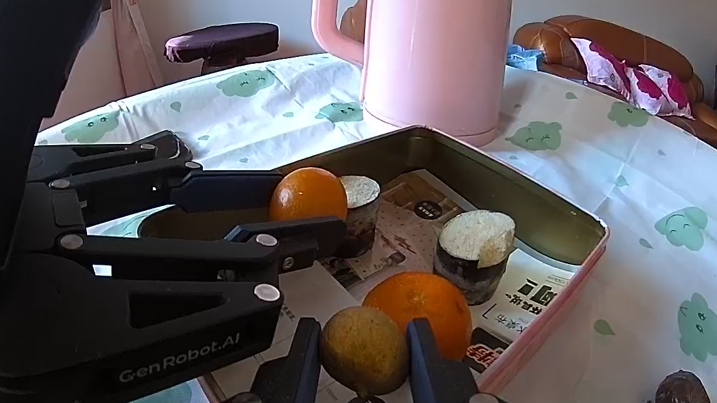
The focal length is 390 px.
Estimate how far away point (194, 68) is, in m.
2.03
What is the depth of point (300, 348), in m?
0.10
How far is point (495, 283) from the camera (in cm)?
18.1
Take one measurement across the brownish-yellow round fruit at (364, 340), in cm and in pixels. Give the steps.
Real size ≈ 2.7 cm
Endpoints: (364, 306), (364, 395)
Size in pixels = 395 - 306 = 89 px
